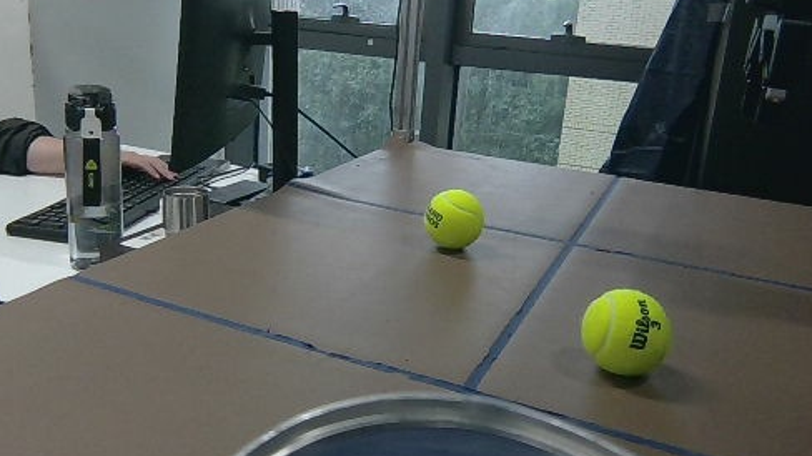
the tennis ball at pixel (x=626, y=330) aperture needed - 2.7 inches
